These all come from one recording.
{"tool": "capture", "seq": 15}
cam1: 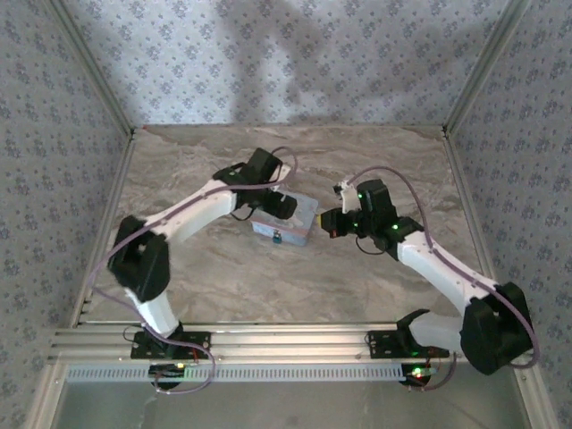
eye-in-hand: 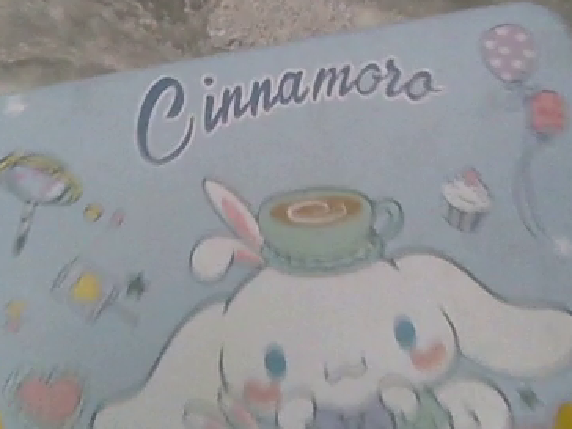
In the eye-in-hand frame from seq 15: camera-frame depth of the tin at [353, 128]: 16.5 cm
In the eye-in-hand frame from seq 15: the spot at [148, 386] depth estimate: 15.4 cm
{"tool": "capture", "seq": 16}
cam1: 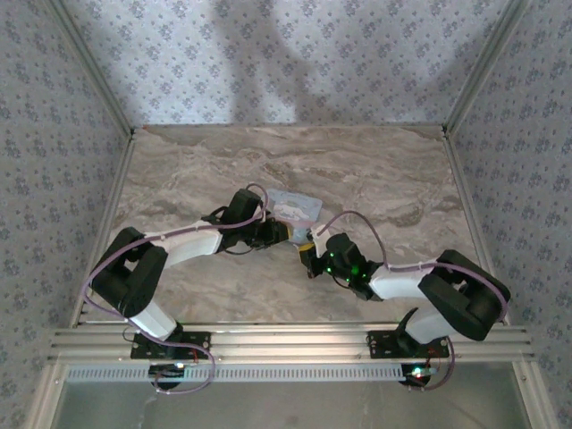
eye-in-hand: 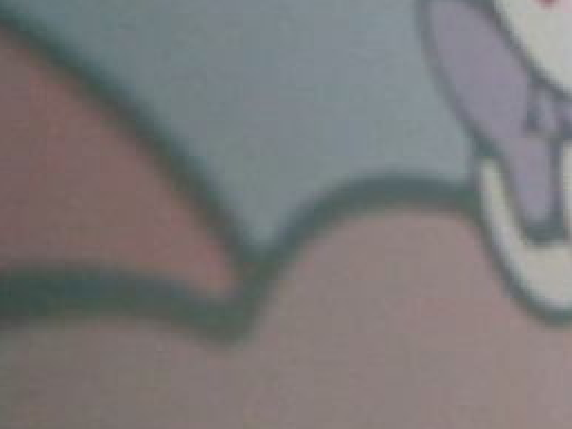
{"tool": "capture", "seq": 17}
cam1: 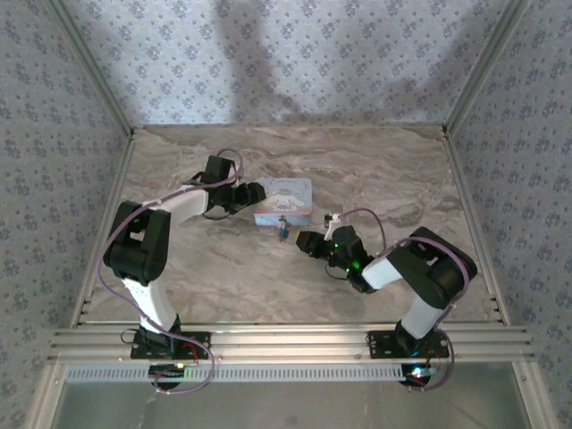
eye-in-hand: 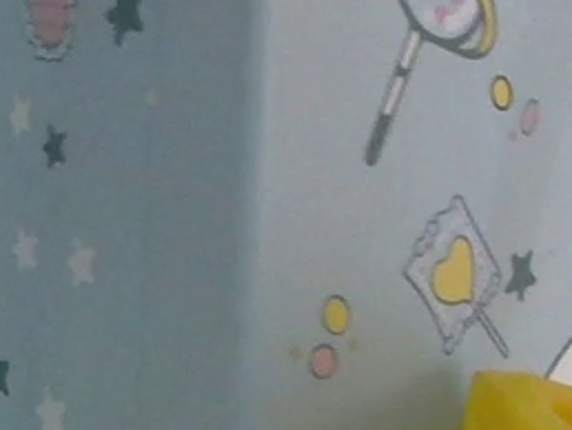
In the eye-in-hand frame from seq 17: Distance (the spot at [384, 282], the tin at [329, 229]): 1.0 cm
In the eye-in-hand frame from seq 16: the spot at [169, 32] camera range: 4.6 cm
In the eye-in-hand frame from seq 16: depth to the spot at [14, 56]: 4.3 cm
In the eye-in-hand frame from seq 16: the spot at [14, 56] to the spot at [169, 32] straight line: 0.8 cm
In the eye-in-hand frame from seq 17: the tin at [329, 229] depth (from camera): 8.0 cm
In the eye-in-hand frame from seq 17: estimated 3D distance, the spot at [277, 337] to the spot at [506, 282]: 3.3 cm
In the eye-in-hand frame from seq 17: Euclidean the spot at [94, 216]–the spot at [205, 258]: 1.8 cm
